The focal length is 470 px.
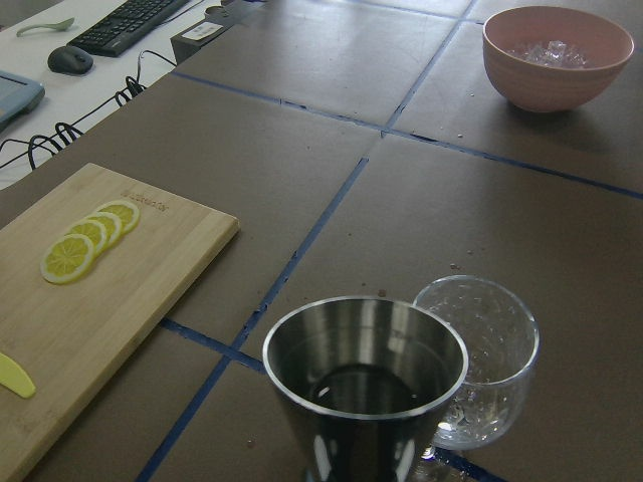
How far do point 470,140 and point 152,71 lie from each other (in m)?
0.73

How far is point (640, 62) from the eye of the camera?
2.529ft

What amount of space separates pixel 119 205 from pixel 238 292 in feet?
0.63

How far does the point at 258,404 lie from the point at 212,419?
41 millimetres

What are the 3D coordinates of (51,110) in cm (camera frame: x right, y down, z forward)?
(-53.7, -26.4, 92.6)

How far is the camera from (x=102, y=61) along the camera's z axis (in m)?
1.06

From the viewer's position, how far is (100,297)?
471mm

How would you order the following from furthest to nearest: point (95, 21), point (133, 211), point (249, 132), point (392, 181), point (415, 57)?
point (95, 21) → point (415, 57) → point (249, 132) → point (392, 181) → point (133, 211)

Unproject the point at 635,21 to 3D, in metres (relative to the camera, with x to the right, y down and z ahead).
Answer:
(0.593, -0.420, 0.876)

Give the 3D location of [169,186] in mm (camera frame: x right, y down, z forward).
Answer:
(-198, -74, 605)

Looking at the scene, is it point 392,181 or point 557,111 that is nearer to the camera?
point 392,181

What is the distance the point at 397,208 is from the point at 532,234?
15.5 cm

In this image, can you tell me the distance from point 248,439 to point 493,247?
32.5 centimetres

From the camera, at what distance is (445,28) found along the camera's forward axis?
0.88 metres

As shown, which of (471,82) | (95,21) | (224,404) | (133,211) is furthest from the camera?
(95,21)

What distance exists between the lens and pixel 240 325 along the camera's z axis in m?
0.46

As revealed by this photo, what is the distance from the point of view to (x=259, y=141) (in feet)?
2.18

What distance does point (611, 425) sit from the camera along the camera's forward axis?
387 mm

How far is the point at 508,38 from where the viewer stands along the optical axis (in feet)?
2.35

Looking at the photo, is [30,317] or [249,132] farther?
[249,132]

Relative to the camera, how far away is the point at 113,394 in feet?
1.38

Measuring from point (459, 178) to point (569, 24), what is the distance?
32.9cm

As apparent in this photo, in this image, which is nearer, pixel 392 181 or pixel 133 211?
pixel 133 211
